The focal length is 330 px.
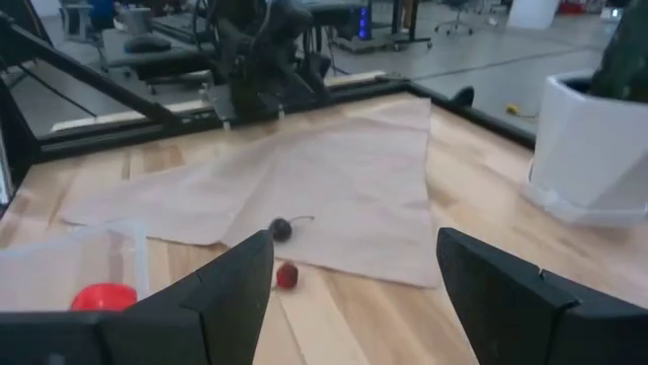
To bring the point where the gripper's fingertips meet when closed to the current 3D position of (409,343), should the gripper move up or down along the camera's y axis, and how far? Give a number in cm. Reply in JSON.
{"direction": "down", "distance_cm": 10.8}

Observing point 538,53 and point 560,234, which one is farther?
point 538,53

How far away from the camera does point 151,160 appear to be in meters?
0.52

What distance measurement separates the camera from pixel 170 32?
1.02m

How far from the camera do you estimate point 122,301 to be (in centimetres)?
23.7

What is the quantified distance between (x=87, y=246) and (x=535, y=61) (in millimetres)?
4945

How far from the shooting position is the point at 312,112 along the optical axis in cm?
66.7

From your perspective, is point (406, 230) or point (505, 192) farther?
point (505, 192)

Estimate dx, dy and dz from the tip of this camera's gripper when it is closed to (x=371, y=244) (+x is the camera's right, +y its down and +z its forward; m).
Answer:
(0.038, 0.045, 0.242)

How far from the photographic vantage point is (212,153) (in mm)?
534

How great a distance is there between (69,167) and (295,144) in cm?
35.3

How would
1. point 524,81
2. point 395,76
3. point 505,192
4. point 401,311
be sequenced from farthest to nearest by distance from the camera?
point 524,81 > point 395,76 > point 505,192 > point 401,311

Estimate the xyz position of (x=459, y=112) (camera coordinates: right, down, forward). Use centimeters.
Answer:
(26.2, -14.2, 64.4)

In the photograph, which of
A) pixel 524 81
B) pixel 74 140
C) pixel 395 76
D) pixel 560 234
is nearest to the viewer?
pixel 560 234

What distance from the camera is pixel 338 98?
70.7 centimetres

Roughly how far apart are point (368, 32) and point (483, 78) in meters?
1.89

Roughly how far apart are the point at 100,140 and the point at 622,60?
0.71 m

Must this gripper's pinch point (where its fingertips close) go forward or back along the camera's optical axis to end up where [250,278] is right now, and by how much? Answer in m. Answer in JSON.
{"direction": "back", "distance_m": 0.027}

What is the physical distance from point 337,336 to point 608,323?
0.800ft

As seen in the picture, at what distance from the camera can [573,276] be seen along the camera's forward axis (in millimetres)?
314

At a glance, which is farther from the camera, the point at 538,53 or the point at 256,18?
the point at 538,53

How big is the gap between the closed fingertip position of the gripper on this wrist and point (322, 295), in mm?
210

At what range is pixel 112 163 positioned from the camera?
518mm

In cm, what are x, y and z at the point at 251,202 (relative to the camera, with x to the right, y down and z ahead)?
(-9.3, 2.2, 41.7)

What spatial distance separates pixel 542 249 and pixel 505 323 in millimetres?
331

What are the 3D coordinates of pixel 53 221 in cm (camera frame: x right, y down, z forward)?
(-33.1, 4.5, 39.7)

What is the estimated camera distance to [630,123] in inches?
12.19
